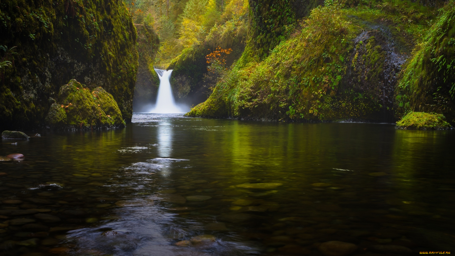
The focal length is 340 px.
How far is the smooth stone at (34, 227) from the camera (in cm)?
232.8
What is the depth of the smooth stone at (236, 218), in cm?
260.0
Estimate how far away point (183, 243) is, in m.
2.137
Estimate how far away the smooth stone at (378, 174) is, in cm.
421.5
